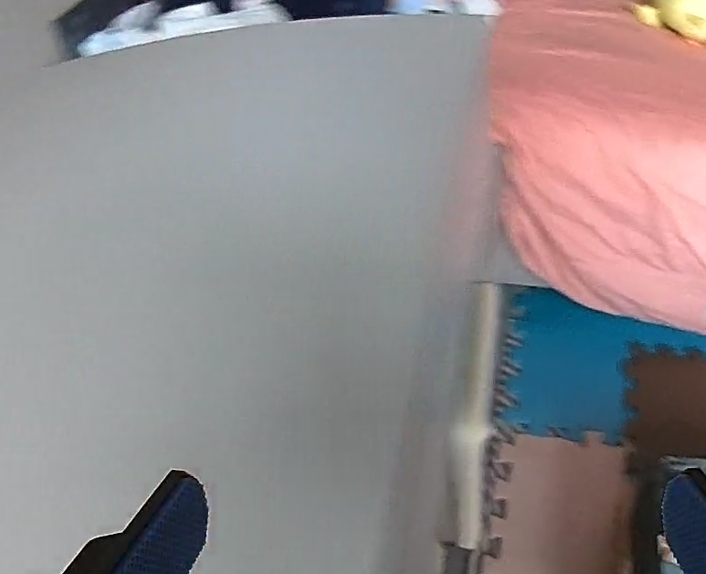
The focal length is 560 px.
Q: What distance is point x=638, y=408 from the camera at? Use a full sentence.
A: In camera coordinates, point x=638, y=408 has a depth of 92.7cm.
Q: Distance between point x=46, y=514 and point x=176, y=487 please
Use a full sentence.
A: The estimated distance from point x=176, y=487 to point x=46, y=514 is 14.5cm.
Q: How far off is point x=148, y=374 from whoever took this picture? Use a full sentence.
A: The estimated depth of point x=148, y=374 from the camera is 23.3cm.
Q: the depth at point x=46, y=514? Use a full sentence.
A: Relative to the camera, point x=46, y=514 sits at a depth of 19.7cm.
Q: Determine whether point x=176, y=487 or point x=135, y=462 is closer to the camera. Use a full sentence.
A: In the depth comparison of point x=176, y=487 and point x=135, y=462, the closer one is point x=176, y=487.
